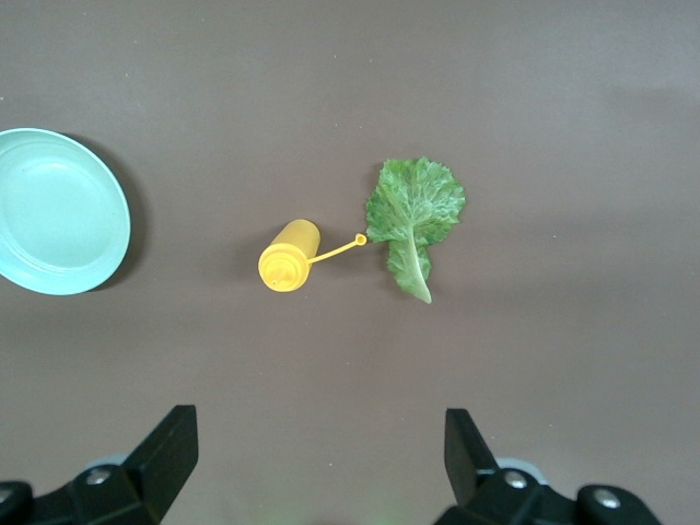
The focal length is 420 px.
The correct sideways move for the gripper to avoid the yellow bottle is to the right.
Horizontally in the image, the lettuce is, relative to the yellow bottle, to the right.
